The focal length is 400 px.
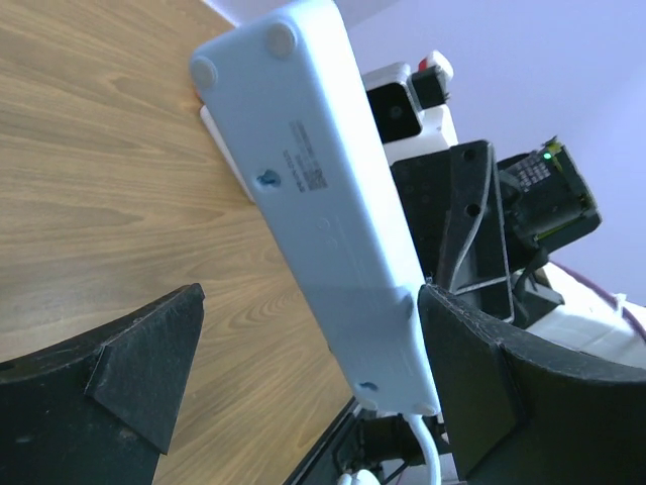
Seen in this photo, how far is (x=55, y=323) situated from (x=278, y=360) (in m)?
0.278

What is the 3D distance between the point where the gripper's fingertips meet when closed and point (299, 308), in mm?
457

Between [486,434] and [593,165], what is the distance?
831 millimetres

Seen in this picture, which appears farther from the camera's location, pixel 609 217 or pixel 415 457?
pixel 609 217

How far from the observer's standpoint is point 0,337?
24.7 centimetres

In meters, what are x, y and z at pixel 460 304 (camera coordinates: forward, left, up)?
(0.118, -0.040, -0.017)

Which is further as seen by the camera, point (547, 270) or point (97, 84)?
point (97, 84)

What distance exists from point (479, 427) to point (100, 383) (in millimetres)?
87

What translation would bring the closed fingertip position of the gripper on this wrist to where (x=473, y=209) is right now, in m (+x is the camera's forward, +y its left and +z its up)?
(0.054, -0.082, 0.036)

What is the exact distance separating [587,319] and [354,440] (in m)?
0.392

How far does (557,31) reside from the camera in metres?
0.748

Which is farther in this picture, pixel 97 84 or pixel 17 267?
pixel 97 84

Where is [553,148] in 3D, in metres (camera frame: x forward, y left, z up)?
(0.271, -0.157, 0.069)

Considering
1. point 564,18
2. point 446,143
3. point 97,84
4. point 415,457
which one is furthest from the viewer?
point 564,18

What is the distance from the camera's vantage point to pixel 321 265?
0.150 metres

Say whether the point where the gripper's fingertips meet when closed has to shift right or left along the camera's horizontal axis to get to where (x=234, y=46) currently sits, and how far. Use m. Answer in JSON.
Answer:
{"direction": "left", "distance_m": 0.020}

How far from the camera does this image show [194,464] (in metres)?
0.342

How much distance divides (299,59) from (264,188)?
0.145 feet

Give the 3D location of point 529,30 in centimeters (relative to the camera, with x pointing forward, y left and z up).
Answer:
(76.5, -39.9, 42.5)

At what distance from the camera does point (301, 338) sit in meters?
0.575

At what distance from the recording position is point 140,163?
1.329ft

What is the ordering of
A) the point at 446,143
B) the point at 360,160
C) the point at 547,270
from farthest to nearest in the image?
the point at 547,270, the point at 446,143, the point at 360,160

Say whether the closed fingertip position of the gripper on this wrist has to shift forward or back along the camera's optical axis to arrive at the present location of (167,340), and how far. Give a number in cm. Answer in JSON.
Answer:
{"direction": "back", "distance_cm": 3.1}

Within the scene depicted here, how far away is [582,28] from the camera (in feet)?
2.402

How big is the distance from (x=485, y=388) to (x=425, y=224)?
0.508 ft

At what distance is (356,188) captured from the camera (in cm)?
12.9

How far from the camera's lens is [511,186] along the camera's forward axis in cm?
26.9
